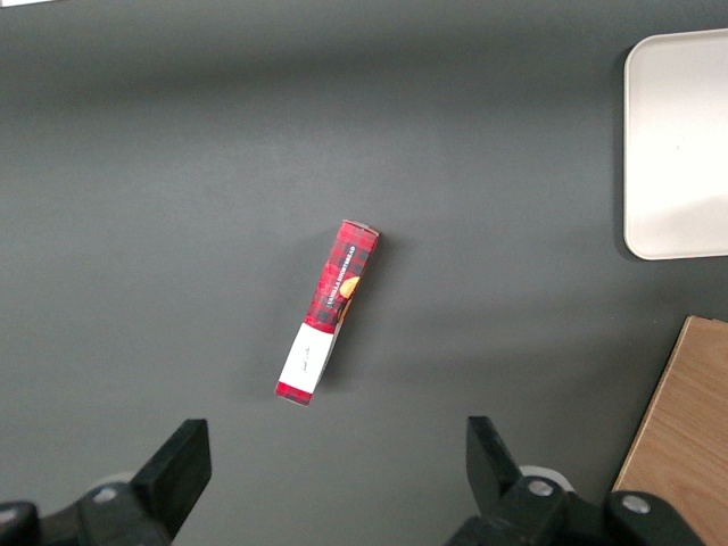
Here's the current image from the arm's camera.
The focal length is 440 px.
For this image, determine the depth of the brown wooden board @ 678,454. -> 20 inches
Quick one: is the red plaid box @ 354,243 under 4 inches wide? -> Yes
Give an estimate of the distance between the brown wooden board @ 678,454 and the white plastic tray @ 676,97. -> 17 inches
